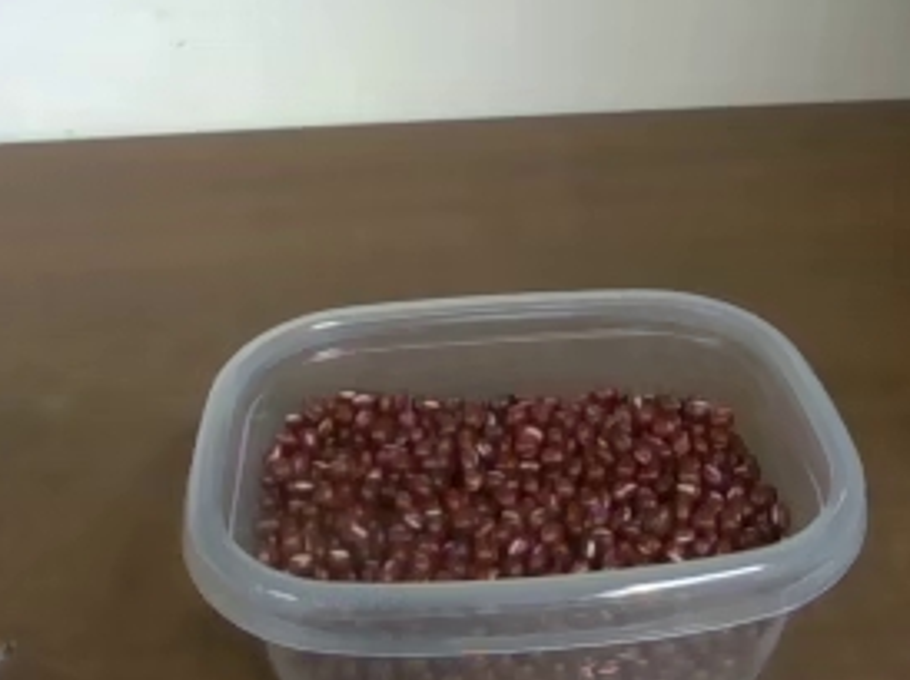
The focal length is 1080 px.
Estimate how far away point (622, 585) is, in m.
0.227
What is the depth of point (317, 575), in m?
0.265
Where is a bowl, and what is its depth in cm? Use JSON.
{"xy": [443, 665], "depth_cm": 24.2}
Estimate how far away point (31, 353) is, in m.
0.430
